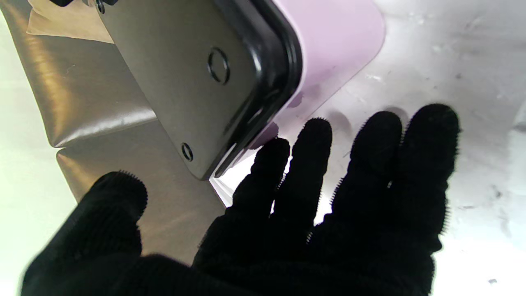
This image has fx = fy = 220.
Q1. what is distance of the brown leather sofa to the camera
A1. 399 millimeters

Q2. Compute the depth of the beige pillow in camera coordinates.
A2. 492 millimeters

